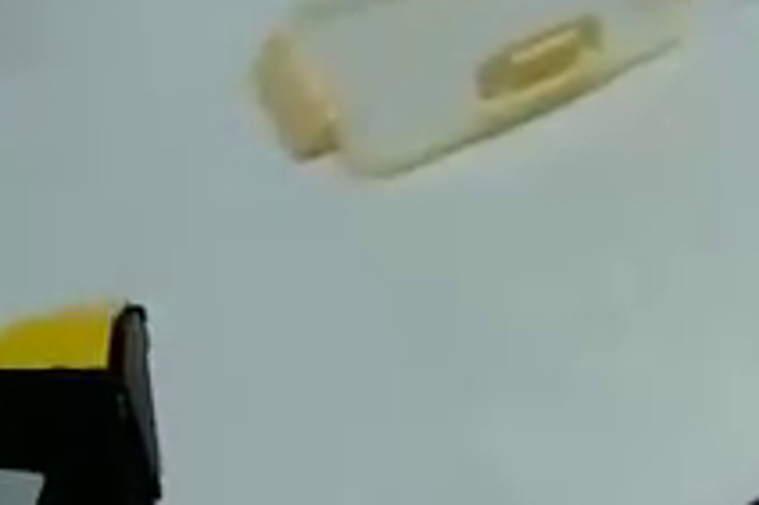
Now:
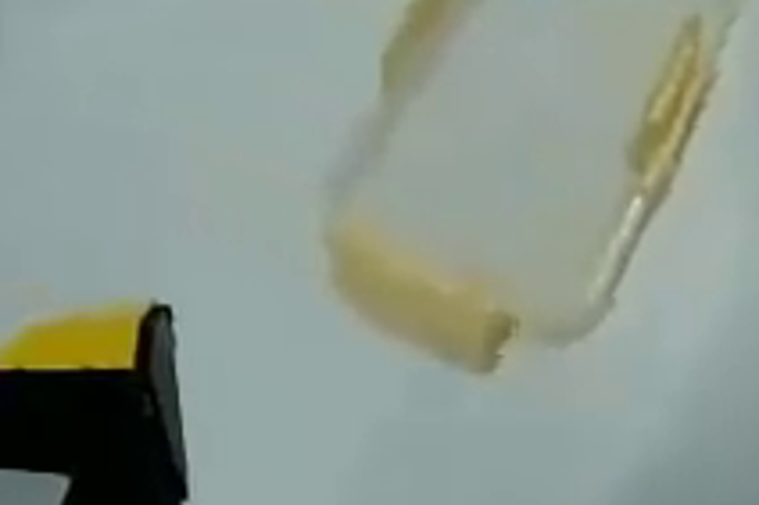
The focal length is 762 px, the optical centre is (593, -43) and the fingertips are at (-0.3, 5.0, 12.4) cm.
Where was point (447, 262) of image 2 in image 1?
[331, 88]
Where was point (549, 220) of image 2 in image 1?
[414, 100]
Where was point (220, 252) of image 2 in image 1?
[198, 13]
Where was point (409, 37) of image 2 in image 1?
out of view
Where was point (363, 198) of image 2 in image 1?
[309, 29]
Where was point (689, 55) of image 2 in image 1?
[572, 39]
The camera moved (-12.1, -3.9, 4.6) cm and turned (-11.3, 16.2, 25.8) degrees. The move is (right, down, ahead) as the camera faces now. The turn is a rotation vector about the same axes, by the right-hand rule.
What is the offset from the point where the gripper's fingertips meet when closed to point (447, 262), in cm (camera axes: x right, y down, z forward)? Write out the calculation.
Same point in image 1: (331, 88)
Lens distortion: large, but it has little effect on this depth
Corrected for the turn = (331, 88) rotated by (11.3, -16.2, -25.8) degrees = (141, 110)
Shift in x = 141 − 447 = -306 px
Pixels from centre = 141 − 593 = -452 px
Depth = (focal length × move right − pixels from centre × move ahead) ÷ shift = (762 × (-12.1) − (-452) × 4.6) ÷ (-306) = (-9220.2 − (-2079.2)) ÷ (-306) = -7141 ÷ (-306) = 23.3 cm
Right of the camera ≈ -4.8 cm
Down from the camera ≈ 10.0 cm
From the fingertips = (right, down, depth) − fingertips = (-4.8, 10.0, 23.3) − (-0.3, 5.0, 12.4) = (-4.5, 5.0, 10.9) cm
Is that point where the fingertips would close? no
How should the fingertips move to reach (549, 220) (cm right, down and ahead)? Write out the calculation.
Same point in image 1: (414, 100)
Lens distortion: small
Corrected for the turn = (414, 100) rotated by (11.3, -16.2, -25.8) degrees = (236, 77)
Shift in x = 236 − 549 = -313 px
Pixels from centre = 236 − 593 = -357 px
Depth = (focal length × move right − pixels from centre × move ahead) ÷ shift = (762 × (-12.1) − (-357) × 4.6) ÷ (-313) = (-9220.2 − (-1642.2)) ÷ (-313) = -7578 ÷ (-313) = 24.2 cm
Right of the camera ≈ -1.5 cm
Down from the camera ≈ 8.7 cm
From the fingertips = (right, down, depth) − fingertips = (-1.5, 8.7, 24.2) − (-0.3, 5.0, 12.4) = (-1.2, 3.7, 11.8) cm
Is that point where the fingertips would close? no
